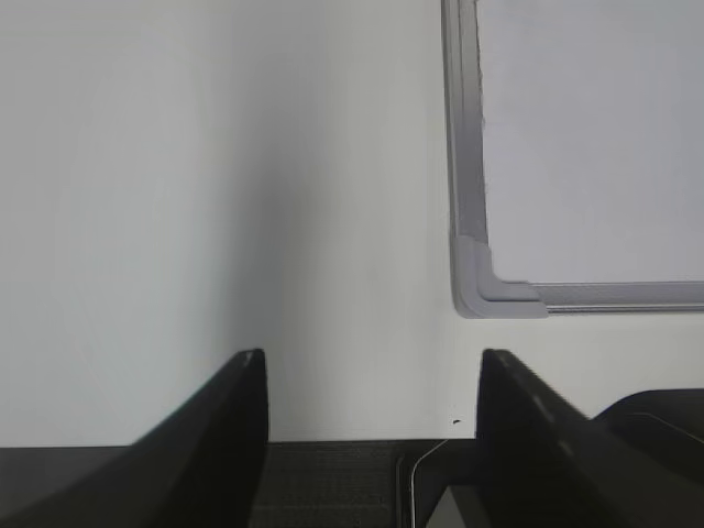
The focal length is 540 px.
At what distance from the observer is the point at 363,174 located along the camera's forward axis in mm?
313

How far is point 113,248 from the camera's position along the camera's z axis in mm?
314

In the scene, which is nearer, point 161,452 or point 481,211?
point 161,452

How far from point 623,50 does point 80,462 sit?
38.3 cm

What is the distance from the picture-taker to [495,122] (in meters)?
0.312

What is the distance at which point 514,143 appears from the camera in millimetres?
309

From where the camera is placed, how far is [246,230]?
31.2cm

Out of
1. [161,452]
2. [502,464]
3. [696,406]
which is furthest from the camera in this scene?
[696,406]

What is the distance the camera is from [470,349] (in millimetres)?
295

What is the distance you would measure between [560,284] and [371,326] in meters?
0.105

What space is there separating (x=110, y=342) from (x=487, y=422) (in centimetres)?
25.6

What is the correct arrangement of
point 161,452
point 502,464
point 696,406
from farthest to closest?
1. point 696,406
2. point 502,464
3. point 161,452

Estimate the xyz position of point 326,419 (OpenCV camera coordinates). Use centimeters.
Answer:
(-1.4, 9.4, 29.4)

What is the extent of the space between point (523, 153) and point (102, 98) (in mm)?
250

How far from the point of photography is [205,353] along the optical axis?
30.3cm

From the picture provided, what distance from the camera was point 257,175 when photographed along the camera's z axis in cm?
31.6

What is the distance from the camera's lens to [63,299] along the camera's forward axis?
311 mm

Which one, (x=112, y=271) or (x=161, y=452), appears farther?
(x=112, y=271)

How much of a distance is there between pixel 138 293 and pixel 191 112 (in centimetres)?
11.0

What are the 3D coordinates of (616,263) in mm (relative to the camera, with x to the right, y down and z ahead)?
(143, 9, 296)

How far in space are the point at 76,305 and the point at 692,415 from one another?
0.339m

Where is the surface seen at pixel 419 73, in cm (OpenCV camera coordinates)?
(4.0, -10.2, 31.9)
